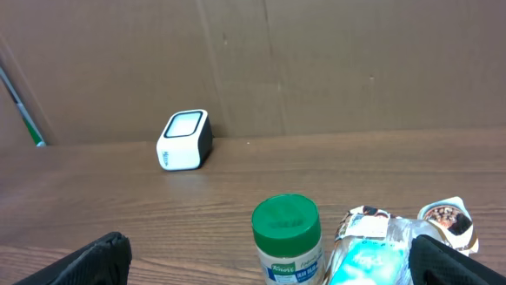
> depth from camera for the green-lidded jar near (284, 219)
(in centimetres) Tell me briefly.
Depth: 26.4 cm.
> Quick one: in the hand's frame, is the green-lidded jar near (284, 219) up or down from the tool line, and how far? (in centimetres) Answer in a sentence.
Shift 10.2 cm down.
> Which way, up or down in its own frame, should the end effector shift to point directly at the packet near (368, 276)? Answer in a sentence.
It's down.
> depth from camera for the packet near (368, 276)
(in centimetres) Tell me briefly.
Depth: 21.7 cm.
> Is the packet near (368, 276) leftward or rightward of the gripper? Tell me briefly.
Right.
